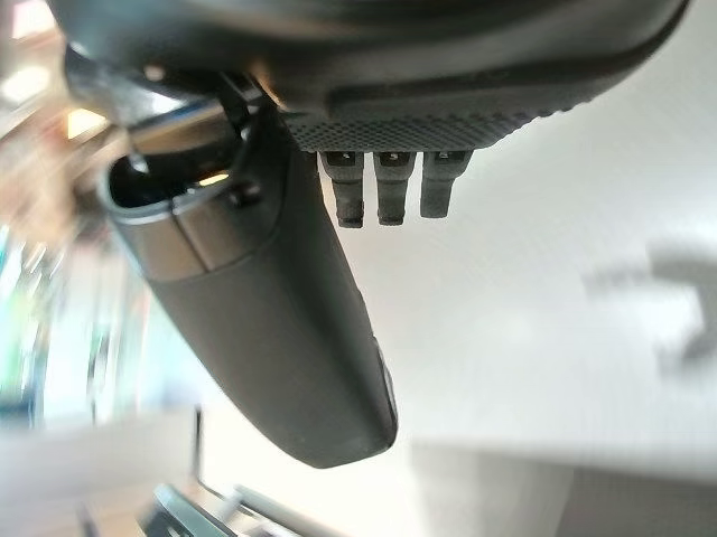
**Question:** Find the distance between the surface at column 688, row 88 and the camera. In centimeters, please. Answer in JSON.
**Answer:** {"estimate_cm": 21.3}

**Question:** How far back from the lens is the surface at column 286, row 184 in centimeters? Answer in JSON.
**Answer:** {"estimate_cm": 5.8}

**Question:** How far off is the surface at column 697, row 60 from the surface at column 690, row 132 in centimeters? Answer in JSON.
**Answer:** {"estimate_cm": 4.7}

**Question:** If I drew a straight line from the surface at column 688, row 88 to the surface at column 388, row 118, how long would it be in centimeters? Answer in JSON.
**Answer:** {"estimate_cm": 27.2}

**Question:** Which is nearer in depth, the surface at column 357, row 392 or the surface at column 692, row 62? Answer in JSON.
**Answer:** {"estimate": "surface at column 357, row 392"}

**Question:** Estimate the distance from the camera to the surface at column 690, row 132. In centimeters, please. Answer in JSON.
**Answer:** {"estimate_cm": 21.3}

